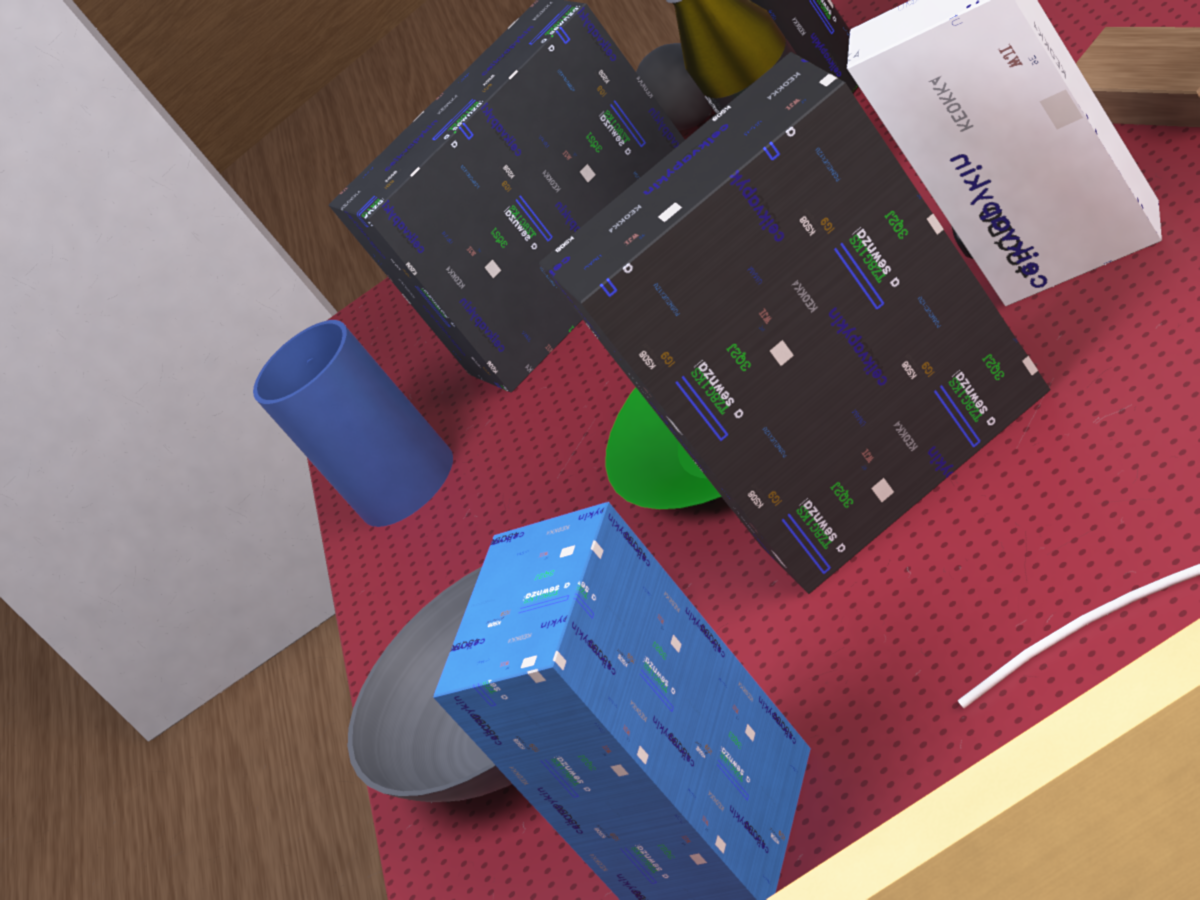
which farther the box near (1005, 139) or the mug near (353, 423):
The mug.
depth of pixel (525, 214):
1.6 metres.
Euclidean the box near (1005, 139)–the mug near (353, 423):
0.4 metres.
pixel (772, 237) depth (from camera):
1.2 metres.
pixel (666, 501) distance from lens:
1.4 metres.
